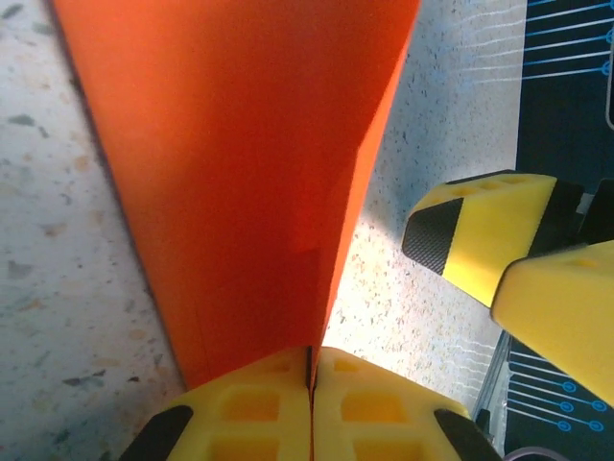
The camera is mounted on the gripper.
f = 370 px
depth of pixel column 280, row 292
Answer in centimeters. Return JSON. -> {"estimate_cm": 10.0}
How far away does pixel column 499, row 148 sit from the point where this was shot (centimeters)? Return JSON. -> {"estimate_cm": 37.4}
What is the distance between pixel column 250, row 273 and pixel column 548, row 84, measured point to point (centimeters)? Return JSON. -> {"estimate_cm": 58.1}
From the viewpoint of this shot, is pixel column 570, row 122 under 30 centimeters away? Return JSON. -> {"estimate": false}
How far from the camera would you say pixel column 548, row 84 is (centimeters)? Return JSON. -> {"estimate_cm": 50.8}
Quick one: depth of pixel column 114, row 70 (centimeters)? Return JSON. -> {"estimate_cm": 6.1}
